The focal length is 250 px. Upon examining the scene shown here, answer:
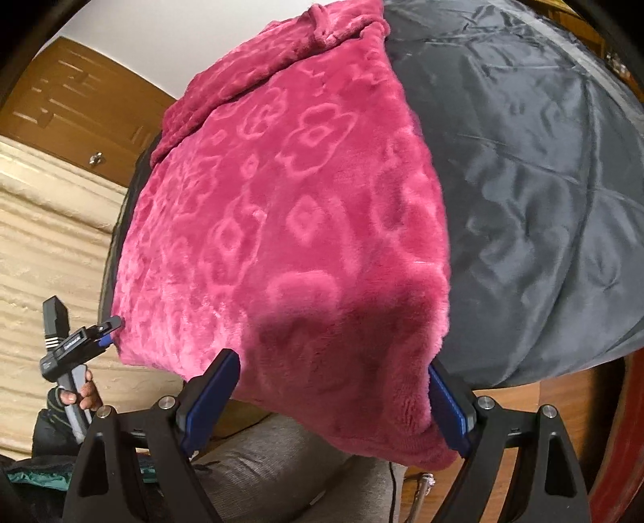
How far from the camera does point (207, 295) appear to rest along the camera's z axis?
18.6 cm

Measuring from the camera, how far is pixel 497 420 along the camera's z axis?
56 millimetres

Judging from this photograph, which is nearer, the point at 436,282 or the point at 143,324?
the point at 436,282

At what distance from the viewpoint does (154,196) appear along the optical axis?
34.5cm

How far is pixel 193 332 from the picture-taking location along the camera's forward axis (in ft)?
0.624

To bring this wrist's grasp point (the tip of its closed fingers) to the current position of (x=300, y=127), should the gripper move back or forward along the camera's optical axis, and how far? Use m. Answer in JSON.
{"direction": "forward", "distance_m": 0.053}

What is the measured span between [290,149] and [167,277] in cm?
17.6

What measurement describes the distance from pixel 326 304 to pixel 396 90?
0.159 m

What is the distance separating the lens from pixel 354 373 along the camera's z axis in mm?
118

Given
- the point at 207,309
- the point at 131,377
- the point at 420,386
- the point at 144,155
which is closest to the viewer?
the point at 420,386

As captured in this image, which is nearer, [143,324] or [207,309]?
[207,309]

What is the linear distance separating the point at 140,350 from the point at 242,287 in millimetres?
239

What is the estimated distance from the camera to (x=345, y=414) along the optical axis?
0.391 feet

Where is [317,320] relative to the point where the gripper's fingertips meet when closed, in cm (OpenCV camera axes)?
(-0.5, -1.5, 0.2)

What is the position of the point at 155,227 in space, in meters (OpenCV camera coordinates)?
(-0.249, -0.079, 0.300)

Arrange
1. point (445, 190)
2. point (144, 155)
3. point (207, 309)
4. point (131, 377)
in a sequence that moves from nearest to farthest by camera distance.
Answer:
point (445, 190) < point (207, 309) < point (144, 155) < point (131, 377)

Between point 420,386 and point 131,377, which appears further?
point 131,377

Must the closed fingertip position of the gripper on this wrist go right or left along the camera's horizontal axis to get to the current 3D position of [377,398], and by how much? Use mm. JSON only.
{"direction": "right", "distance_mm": 24}

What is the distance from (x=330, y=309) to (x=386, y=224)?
0.052 metres

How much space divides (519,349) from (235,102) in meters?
0.402

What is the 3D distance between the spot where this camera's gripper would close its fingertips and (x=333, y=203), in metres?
0.083

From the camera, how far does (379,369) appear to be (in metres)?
0.111

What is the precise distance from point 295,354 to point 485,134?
18.6 cm

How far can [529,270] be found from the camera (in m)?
0.097

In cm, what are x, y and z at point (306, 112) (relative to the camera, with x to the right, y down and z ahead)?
(-1.6, -14.9, 18.5)

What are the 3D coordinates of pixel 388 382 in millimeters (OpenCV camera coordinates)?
(29, 46, 104)

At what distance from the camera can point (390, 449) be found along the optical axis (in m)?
0.102
